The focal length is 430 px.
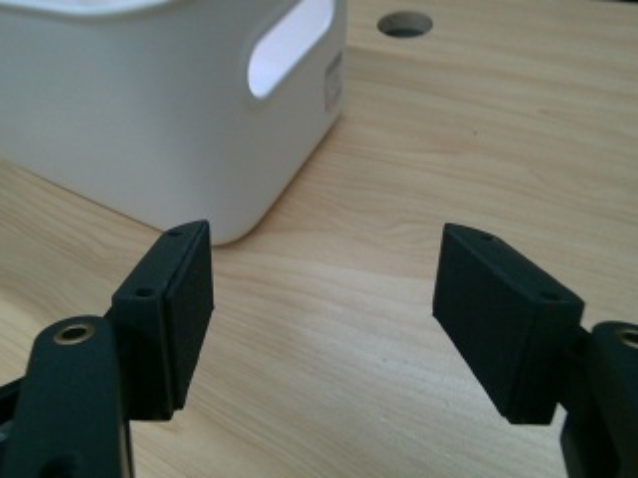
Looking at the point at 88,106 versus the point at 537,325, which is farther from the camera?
the point at 88,106

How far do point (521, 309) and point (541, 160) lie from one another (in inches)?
9.74

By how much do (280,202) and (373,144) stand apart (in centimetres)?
8.2

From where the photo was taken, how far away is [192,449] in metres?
0.194

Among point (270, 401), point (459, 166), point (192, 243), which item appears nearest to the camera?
point (192, 243)

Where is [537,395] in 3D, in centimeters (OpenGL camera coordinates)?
(3.8, -2.8, -7.9)

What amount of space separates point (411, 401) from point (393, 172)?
0.148 metres

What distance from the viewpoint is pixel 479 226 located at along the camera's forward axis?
261 millimetres

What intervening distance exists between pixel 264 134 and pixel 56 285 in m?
0.156

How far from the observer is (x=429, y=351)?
0.216 meters

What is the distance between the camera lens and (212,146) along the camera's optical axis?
198 millimetres

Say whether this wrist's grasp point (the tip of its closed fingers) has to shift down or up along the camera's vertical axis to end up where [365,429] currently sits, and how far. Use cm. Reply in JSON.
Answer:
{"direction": "down", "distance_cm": 7.9}

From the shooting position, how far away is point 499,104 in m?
0.326

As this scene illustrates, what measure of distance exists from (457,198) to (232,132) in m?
0.148

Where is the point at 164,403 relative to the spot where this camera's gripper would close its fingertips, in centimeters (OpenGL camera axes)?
(-2.8, -2.2, 3.9)

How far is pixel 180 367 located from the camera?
76mm

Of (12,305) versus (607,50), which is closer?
(12,305)

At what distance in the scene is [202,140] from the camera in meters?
0.192

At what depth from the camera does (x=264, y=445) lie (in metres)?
0.194

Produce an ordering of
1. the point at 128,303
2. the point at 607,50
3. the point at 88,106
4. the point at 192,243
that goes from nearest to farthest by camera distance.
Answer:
1. the point at 128,303
2. the point at 192,243
3. the point at 88,106
4. the point at 607,50

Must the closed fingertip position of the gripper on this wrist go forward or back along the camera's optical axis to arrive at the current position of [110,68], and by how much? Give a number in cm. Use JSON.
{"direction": "forward", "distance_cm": 4.2}

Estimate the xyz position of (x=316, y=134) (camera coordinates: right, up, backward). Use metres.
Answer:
(-0.002, 0.069, -0.285)

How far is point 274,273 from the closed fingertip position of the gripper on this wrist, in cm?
13.8

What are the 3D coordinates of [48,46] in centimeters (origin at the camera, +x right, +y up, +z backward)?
(-10.4, 7.4, -15.9)

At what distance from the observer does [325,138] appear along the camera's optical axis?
0.316 meters

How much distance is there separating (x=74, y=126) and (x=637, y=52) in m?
0.406

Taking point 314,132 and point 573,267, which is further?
point 314,132
